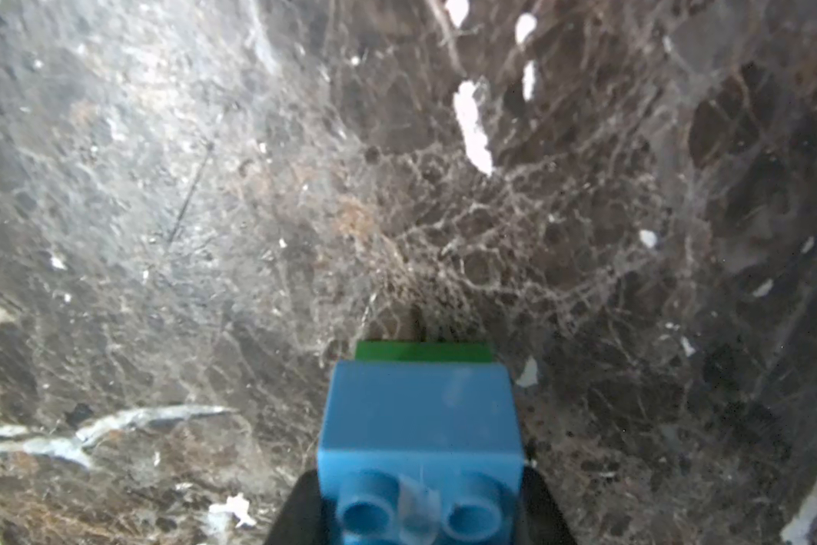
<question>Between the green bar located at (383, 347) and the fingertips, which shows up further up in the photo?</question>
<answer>the green bar located at (383, 347)</answer>
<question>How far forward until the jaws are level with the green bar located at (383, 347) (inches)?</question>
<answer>1.2</answer>
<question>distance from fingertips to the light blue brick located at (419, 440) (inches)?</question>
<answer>0.8</answer>
